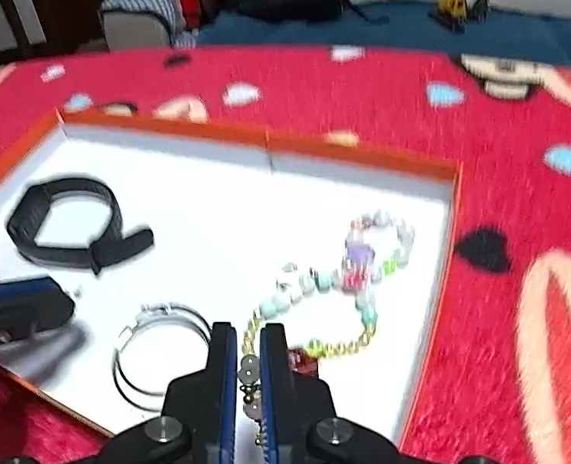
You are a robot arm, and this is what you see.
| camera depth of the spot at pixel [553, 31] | 118.4 cm |
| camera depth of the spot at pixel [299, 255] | 24.9 cm |
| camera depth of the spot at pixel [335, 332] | 21.5 cm |
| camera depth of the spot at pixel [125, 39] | 121.9 cm |
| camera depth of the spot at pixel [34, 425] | 19.0 cm |
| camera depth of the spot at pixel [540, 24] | 122.0 cm |
